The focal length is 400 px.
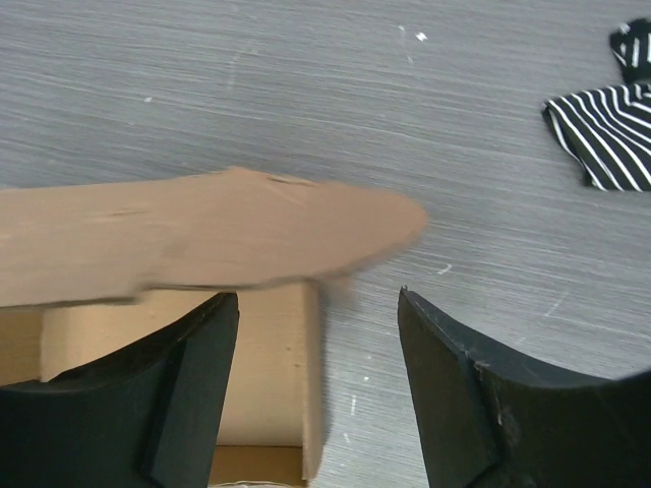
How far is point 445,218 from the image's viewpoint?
0.34 metres

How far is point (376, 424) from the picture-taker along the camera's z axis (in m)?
0.33

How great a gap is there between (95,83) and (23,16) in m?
0.11

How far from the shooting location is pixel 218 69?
37.4 centimetres

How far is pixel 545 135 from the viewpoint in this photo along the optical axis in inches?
13.19

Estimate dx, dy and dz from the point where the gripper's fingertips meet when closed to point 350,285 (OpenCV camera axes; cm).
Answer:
(2.8, 1.3, 19.2)

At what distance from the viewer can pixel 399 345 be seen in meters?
0.33

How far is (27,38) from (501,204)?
486mm

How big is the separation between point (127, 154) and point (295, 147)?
0.528ft

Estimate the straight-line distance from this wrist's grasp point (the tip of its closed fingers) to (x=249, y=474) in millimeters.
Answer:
211

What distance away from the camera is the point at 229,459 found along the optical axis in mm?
320

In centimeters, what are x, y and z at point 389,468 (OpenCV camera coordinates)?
(5.6, 17.9, 32.3)

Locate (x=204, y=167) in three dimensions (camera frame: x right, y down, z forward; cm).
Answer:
(-10.6, -7.5, 36.6)

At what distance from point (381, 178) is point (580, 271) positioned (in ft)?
0.59

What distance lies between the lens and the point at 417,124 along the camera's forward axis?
0.35m

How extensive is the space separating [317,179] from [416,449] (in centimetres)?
24.0

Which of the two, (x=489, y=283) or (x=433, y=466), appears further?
(x=489, y=283)

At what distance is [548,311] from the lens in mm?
321

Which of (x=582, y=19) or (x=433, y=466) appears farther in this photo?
(x=582, y=19)

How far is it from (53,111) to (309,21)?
0.869 feet

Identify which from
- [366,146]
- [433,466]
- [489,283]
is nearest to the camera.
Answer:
[433,466]

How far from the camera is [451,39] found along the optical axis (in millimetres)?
352

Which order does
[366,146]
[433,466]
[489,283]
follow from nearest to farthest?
[433,466], [489,283], [366,146]

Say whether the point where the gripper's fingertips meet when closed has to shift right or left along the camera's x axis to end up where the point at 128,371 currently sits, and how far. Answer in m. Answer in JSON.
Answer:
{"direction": "left", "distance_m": 0.034}

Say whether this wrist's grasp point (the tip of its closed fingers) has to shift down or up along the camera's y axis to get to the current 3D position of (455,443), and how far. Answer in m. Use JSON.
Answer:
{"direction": "down", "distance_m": 0.025}

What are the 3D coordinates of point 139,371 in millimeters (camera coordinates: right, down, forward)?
(-34, 23, 75)

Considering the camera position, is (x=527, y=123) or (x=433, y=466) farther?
(x=527, y=123)
